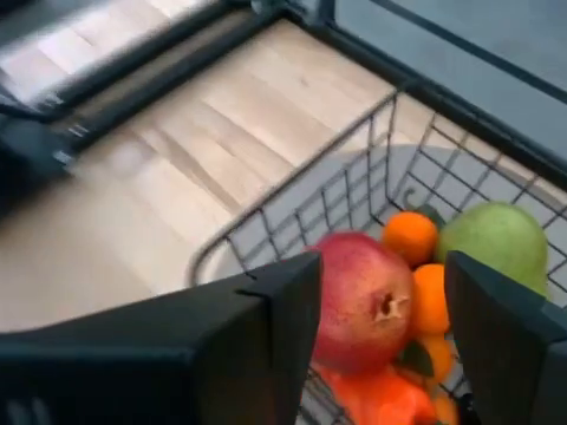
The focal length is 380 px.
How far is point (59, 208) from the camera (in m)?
0.36
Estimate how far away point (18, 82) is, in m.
0.43
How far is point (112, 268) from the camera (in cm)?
33.3
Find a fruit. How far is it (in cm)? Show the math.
Position in the image: (367, 281)
Edges: (361, 232), (364, 371)
Size in pixels = sqrt((364 - 361)^2 + (371 - 232)^2) = 139 px
Real size ≈ 7.3 cm
Depth = focal length * real size / size in pixels = 380 * 7.3 / 139 = 20.0 cm
